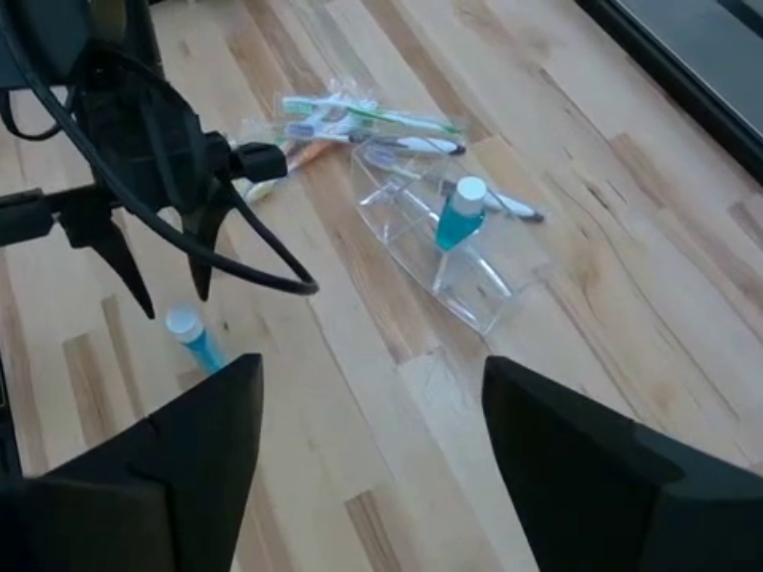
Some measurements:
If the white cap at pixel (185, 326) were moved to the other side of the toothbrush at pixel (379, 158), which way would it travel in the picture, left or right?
right
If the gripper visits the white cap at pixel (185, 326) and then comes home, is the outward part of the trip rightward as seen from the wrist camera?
no
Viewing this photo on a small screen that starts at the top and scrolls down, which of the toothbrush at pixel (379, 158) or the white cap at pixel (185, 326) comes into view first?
the toothbrush
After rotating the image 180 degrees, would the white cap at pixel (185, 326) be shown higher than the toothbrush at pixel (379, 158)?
yes
